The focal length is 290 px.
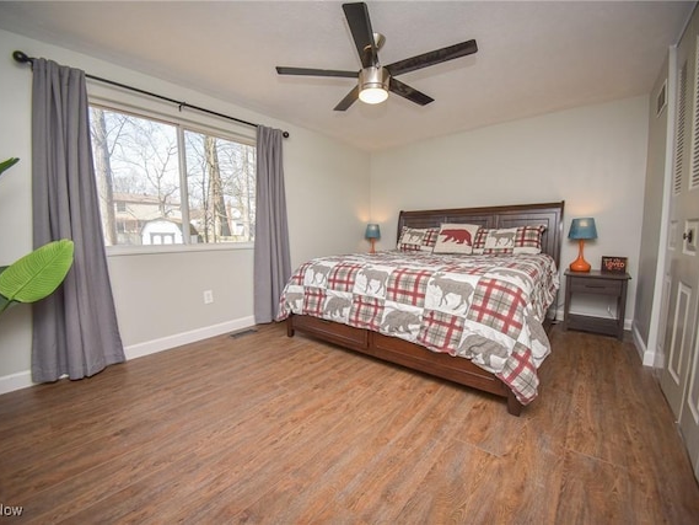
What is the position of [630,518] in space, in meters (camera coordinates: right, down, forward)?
(1.03, 0.94, 1.09)

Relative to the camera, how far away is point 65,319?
81.3 inches

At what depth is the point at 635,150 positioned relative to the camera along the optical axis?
2932mm

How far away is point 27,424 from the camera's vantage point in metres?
1.63

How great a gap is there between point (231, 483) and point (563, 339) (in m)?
3.01

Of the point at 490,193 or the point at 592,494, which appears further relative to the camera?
the point at 490,193

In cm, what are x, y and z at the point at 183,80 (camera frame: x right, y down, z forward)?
(-150, -163, 262)

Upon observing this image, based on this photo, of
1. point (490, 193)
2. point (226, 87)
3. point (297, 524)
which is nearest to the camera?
point (297, 524)

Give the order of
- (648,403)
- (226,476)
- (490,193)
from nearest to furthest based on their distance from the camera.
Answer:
1. (226,476)
2. (648,403)
3. (490,193)

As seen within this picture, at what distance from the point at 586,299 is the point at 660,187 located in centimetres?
141

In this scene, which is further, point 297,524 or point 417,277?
point 417,277

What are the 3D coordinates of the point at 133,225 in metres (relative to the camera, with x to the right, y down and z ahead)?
(-1.88, -0.32, 2.52)

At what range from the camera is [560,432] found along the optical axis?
155cm

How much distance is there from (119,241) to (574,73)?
4.11 m

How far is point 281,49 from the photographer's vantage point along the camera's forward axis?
2178 millimetres

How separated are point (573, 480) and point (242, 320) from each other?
2.97m

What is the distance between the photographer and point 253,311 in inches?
133

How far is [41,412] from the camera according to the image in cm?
174

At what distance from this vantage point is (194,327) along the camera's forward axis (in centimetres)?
290

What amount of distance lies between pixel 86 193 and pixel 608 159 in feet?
15.6

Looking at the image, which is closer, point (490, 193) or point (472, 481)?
point (472, 481)

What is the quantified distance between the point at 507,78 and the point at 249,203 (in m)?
2.82

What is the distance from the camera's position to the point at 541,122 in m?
3.41
